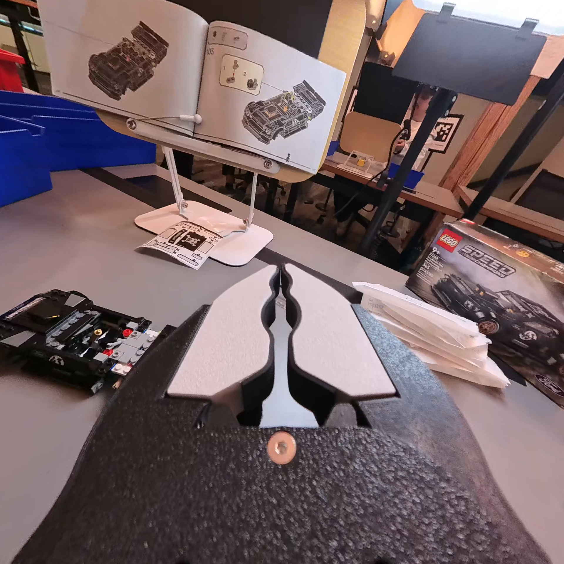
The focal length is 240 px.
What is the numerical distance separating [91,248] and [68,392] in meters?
0.225

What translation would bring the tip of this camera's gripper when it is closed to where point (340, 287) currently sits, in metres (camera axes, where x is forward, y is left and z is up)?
(0.275, -0.104, -0.017)

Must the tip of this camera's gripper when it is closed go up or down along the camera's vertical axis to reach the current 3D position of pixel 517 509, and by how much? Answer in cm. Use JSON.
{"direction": "down", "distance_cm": 21.0}

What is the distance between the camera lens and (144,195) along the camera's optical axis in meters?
0.519

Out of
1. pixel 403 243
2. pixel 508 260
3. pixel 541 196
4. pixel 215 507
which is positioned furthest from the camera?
pixel 403 243

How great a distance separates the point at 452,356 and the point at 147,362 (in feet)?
1.203

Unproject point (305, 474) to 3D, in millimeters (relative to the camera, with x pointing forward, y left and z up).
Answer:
(46, -4, -37)

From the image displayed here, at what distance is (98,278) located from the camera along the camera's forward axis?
303mm

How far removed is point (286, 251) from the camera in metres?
0.475

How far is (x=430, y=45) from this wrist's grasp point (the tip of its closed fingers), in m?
0.440

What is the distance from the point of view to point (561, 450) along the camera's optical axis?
10.54 inches

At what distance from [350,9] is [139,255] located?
1.384ft

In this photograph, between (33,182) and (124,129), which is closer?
(124,129)

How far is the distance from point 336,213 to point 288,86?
6.711ft

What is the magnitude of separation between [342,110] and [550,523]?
4518 mm

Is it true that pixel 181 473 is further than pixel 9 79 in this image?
No

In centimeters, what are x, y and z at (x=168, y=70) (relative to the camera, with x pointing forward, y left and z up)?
(29.3, 14.0, 26.1)

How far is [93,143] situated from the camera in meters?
0.533

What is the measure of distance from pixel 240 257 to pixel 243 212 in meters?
0.203

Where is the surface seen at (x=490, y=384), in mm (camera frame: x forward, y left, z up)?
(312, -275, -135)

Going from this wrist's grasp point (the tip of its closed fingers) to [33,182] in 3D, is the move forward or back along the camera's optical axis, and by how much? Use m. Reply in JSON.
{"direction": "forward", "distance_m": 0.260}

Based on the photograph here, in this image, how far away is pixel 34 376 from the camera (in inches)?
7.94

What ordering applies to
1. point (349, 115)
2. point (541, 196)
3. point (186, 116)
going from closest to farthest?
point (186, 116), point (349, 115), point (541, 196)

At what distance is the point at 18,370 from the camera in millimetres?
202

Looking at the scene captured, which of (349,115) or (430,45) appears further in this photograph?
(349,115)

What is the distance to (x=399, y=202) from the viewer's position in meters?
1.470

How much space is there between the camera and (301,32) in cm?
29.2
